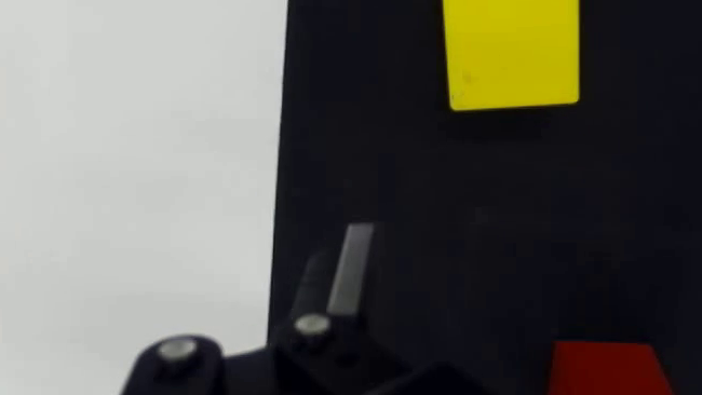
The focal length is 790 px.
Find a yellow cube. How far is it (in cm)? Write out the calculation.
Pixel: (512, 23)
Endpoints: (445, 37), (578, 29)
Size in pixels = √((578 - 445)² + (37 - 29)²) = 133 px
Physical size ≈ 4.9 cm
Depth = focal length · physical size / size in pixels = 790 · 4.9 / 133 = 29.1 cm
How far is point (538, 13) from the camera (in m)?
0.287
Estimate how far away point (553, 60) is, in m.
0.294
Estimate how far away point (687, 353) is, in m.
0.404
